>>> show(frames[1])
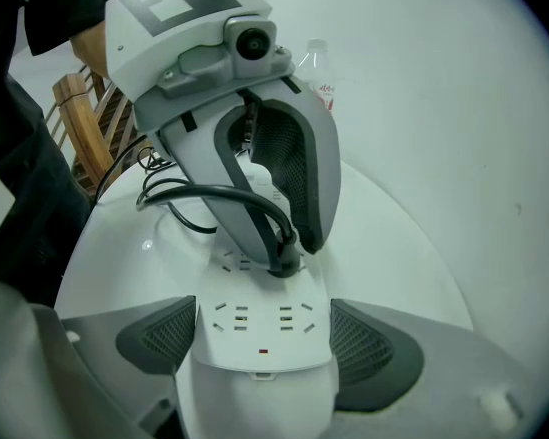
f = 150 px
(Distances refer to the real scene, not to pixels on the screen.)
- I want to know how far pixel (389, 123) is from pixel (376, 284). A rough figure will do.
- It comes to 26 centimetres.
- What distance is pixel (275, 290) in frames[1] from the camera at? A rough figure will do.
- Roughly 10 centimetres from the viewpoint.
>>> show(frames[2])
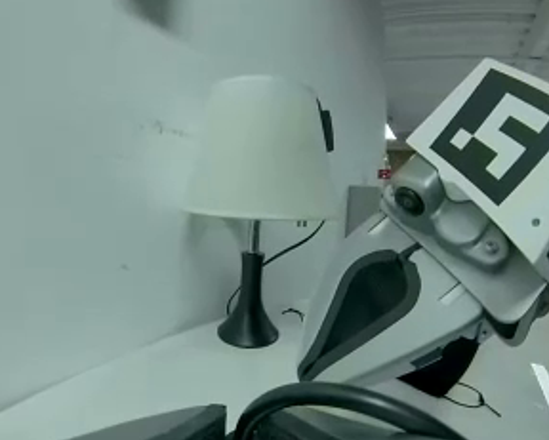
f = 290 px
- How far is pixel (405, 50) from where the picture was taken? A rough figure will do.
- About 280 centimetres from the camera.
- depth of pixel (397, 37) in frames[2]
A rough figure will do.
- Around 259 centimetres.
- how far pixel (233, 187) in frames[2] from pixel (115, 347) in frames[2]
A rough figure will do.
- It comes to 26 centimetres.
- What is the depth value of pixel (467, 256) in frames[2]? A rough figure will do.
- Looks like 12 centimetres.
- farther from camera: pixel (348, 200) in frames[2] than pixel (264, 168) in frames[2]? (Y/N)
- Y
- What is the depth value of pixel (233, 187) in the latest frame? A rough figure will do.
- Roughly 31 centimetres.
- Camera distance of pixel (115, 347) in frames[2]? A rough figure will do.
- Approximately 31 centimetres.
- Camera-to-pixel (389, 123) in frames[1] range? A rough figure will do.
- That's 21 centimetres.
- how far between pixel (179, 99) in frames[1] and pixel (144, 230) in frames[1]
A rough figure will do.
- The distance is about 18 centimetres.
